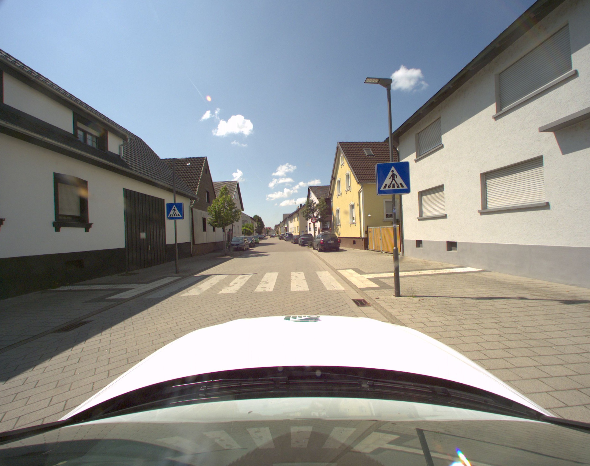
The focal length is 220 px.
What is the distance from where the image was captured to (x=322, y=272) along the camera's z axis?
343 inches

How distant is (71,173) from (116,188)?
210 centimetres

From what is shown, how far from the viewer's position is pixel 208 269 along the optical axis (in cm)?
1089

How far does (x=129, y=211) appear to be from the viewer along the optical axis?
436 inches

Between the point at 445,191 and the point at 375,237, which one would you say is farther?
the point at 375,237

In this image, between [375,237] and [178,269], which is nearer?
[178,269]

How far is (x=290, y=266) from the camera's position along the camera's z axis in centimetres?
1081

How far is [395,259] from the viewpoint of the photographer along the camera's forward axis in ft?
36.9

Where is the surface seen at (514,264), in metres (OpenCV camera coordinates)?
(6.37, 0.96, 6.52)

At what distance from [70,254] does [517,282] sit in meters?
13.9

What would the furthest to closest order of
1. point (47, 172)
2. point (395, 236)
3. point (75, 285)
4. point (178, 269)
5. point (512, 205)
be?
point (395, 236) → point (178, 269) → point (75, 285) → point (47, 172) → point (512, 205)

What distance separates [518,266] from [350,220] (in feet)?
44.0

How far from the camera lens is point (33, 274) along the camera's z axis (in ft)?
22.0

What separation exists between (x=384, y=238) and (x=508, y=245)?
8.01 meters

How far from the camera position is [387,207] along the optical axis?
17.4 metres

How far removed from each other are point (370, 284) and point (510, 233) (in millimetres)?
4587

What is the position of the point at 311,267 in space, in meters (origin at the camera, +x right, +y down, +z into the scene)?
(0.59, 1.63, 10.13)

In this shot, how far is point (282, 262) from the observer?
1224 centimetres

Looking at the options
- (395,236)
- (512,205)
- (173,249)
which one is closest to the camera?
(512,205)

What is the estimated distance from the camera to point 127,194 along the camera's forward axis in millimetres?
10683

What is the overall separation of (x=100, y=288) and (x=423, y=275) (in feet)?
34.7

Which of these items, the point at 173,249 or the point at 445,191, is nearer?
the point at 445,191

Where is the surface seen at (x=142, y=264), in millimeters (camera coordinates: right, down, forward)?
(-8303, 1697, 11669)
